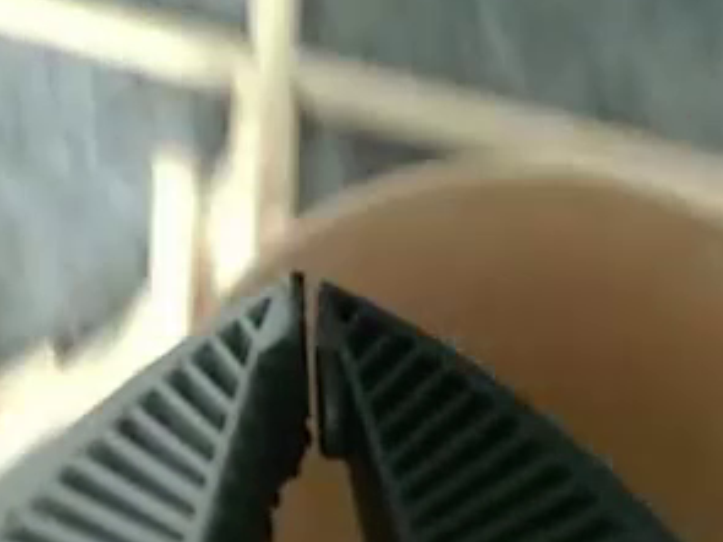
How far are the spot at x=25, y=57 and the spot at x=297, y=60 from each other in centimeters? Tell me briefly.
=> Around 3.8 cm.
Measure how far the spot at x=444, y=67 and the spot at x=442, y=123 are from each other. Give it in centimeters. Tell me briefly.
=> Around 0.8 cm, point to point.
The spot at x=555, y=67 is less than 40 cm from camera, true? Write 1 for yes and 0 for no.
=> 1
